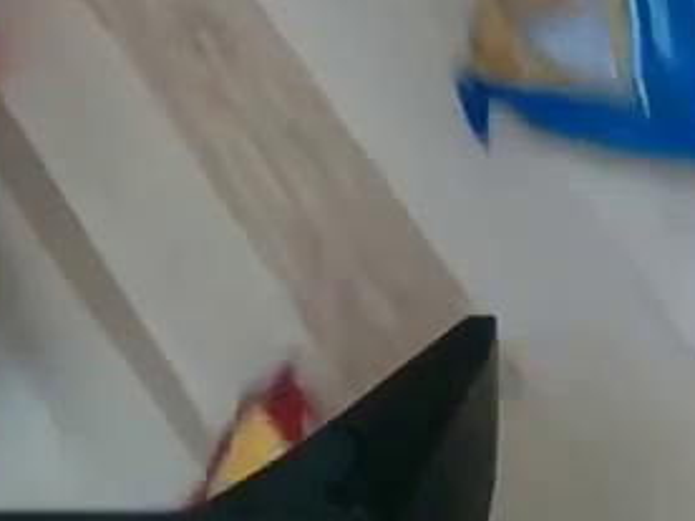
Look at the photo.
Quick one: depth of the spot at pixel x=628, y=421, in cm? Looks like 22.6 centimetres.
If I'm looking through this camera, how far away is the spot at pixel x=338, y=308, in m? Depth: 0.260 metres.
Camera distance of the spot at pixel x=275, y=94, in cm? About 27.1 centimetres.
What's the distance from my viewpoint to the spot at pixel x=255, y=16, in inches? Around 10.8 inches.
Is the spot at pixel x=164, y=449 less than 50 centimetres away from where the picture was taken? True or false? true
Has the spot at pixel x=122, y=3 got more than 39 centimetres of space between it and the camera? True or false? false
